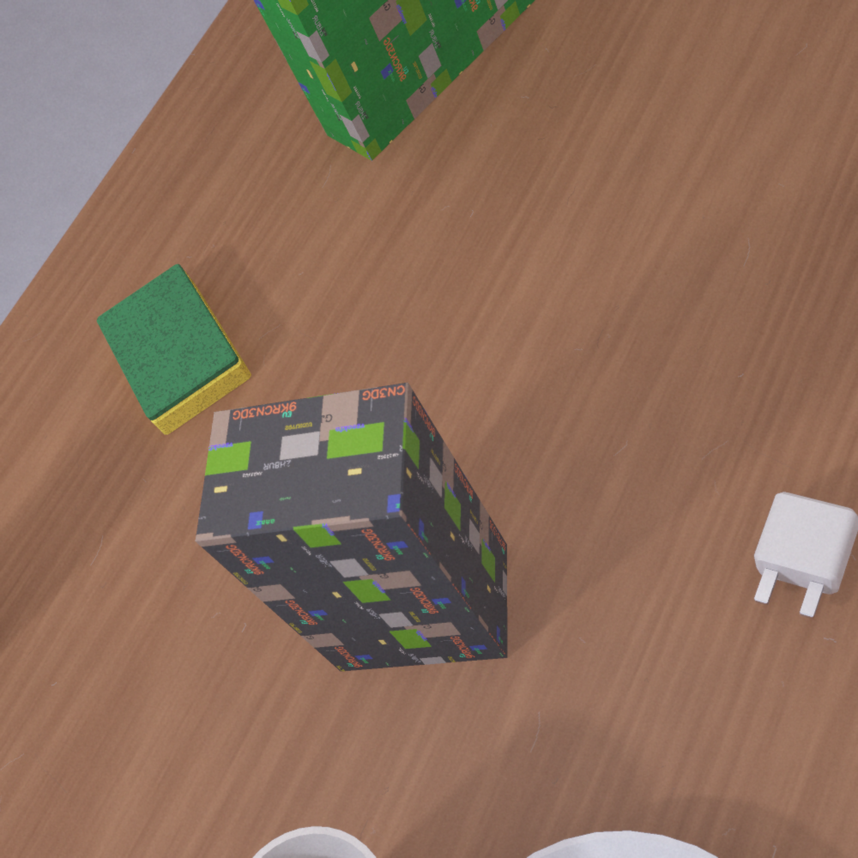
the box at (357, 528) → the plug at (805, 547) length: 0.23 metres.
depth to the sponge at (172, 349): 0.76 metres.
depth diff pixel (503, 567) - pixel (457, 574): 0.09 metres.
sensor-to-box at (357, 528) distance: 0.49 metres.
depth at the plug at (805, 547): 0.57 metres.
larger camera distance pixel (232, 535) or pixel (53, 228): Pixel (53, 228).
